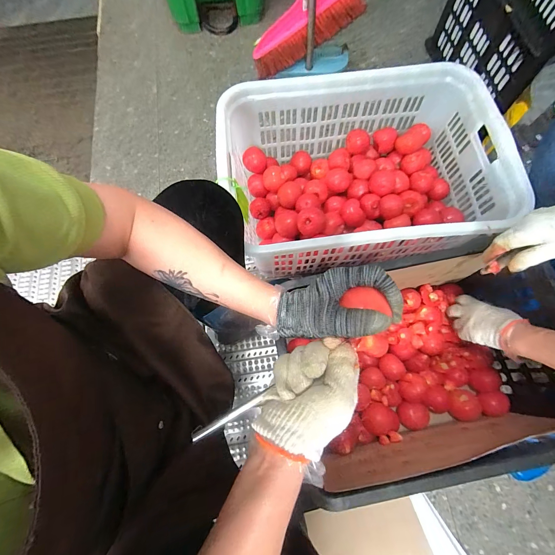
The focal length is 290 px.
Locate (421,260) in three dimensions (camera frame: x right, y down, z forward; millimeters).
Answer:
(252, -29, 507)

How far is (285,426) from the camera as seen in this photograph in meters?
0.25

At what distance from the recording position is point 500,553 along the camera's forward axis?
0.58 meters

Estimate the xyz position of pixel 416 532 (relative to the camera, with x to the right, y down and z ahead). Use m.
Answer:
(0.223, 0.410, 0.468)

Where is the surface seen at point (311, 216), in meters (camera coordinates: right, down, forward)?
(0.073, -0.131, 0.623)

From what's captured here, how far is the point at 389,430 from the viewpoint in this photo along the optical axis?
0.57 meters

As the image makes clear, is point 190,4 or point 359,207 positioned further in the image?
point 190,4

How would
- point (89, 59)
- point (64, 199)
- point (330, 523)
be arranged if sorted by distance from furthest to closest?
point (89, 59)
point (330, 523)
point (64, 199)

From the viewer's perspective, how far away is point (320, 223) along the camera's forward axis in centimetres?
63.9

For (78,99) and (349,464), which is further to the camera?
(78,99)

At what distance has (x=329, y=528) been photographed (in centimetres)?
50.0

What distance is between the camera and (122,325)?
0.37 metres

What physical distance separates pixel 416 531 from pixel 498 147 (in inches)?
28.03

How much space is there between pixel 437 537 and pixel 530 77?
1.00 m

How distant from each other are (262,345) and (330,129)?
573mm

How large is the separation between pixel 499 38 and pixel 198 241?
996 mm

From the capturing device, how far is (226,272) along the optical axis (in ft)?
1.01

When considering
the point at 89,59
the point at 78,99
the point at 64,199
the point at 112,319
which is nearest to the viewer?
the point at 64,199

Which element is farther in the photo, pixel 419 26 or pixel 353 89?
pixel 419 26

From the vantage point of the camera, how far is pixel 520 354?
48.8 centimetres

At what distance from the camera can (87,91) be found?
3.837 feet

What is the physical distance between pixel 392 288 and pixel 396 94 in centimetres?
61.4

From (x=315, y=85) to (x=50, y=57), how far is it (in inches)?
59.89
